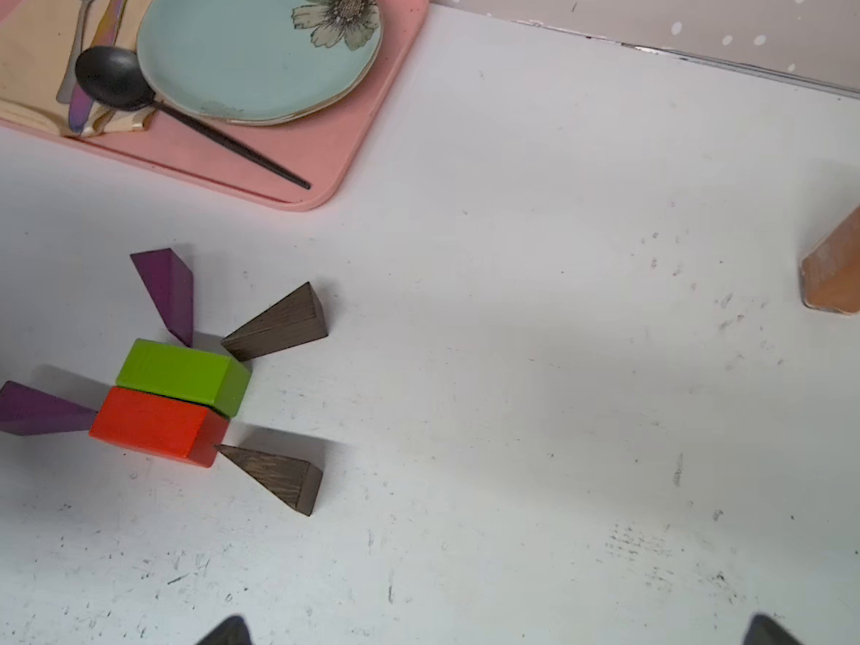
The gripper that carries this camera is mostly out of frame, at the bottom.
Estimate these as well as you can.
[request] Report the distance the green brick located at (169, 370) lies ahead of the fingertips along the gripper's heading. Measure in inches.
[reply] 7.8 in
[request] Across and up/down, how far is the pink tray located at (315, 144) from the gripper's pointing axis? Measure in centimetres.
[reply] left: 15.2 cm, up: 5.7 cm
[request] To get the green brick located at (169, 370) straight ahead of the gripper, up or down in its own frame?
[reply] down
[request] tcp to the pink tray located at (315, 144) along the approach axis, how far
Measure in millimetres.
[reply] 365 mm
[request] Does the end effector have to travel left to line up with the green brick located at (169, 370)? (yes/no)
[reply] yes
